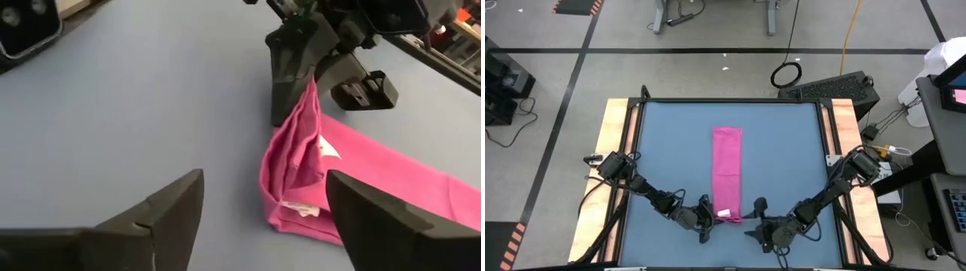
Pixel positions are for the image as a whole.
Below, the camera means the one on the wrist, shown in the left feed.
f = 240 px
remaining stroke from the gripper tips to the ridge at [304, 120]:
2.6in
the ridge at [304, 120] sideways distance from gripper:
1.3in right
